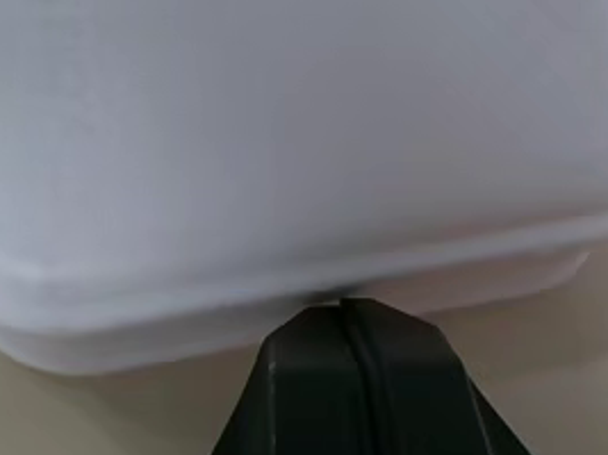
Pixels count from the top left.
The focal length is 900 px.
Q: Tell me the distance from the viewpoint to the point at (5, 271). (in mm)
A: 80 mm, roughly.
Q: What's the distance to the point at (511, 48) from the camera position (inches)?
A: It's 3.6 in away.
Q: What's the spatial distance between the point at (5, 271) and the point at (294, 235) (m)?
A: 0.026 m or so.
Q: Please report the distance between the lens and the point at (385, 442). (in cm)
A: About 6.4 cm.
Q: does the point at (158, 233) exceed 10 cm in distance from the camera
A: no
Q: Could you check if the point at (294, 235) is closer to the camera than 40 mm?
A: no
